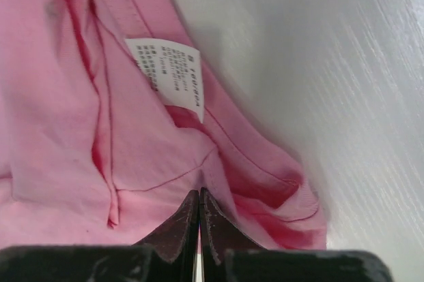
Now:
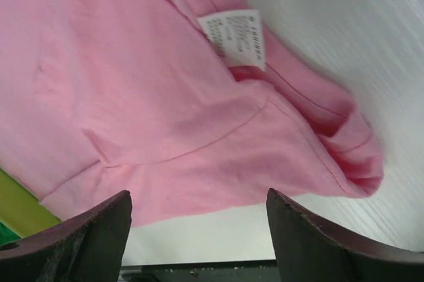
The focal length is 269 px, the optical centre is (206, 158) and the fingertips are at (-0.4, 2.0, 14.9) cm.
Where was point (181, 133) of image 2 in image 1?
[113, 172]
